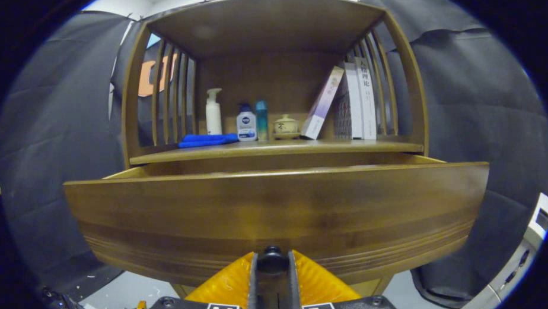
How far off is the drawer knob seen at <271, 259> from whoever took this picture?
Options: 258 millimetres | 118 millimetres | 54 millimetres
118 millimetres
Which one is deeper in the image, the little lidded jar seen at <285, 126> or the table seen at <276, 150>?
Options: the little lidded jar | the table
the little lidded jar
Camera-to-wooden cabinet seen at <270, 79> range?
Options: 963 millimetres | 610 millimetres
610 millimetres
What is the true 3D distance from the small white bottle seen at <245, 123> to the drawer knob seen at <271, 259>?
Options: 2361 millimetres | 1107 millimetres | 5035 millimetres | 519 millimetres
519 millimetres
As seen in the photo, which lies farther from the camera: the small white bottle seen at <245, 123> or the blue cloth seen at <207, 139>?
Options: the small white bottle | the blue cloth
the small white bottle
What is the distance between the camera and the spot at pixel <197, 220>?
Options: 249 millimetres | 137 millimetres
137 millimetres
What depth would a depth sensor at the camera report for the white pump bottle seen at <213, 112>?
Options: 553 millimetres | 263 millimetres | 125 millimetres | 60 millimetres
553 millimetres
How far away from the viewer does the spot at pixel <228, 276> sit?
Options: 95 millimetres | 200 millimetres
95 millimetres
